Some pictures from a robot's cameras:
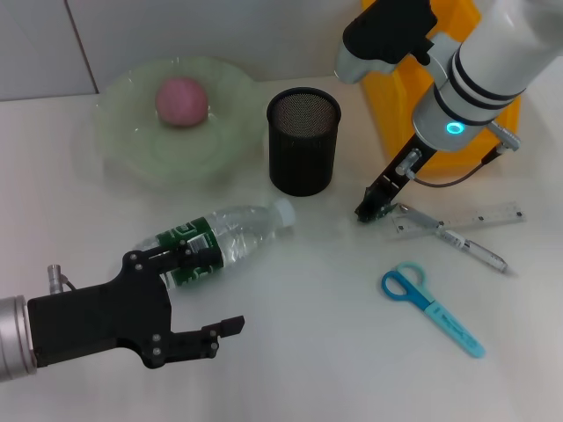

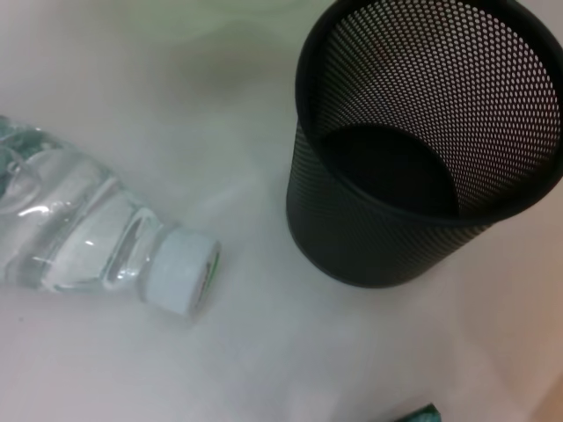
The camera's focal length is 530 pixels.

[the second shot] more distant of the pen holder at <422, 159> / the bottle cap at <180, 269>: the pen holder
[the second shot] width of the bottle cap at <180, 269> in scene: 2.3 cm
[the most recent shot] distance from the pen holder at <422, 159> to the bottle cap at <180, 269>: 13.0 cm
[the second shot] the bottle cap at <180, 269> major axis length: 3.2 cm
